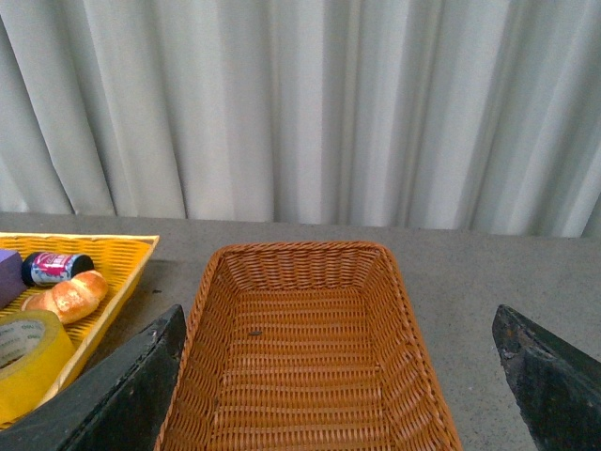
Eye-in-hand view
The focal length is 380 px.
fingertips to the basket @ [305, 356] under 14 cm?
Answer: no
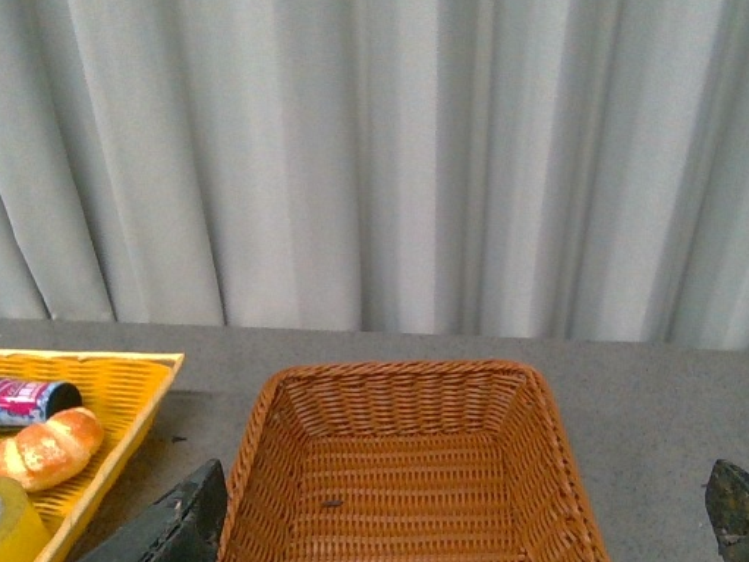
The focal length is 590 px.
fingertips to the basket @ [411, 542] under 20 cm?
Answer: no
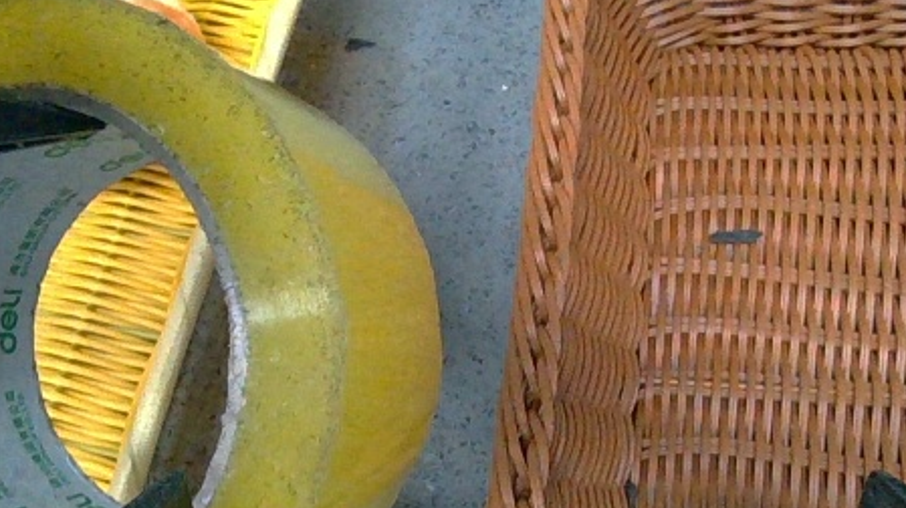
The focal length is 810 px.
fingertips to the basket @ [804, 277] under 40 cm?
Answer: yes
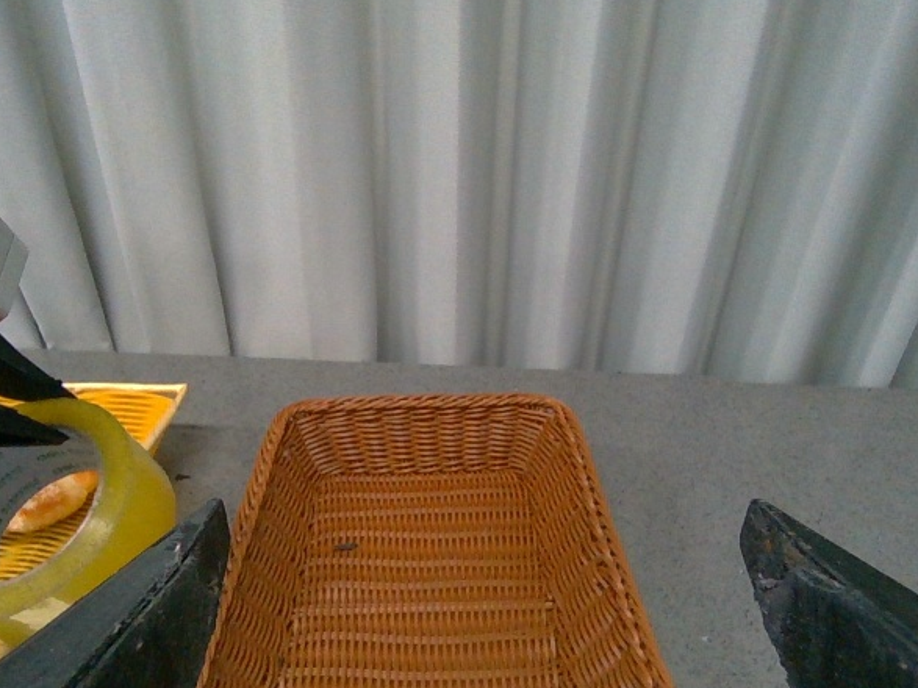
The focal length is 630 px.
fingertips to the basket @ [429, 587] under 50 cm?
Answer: yes
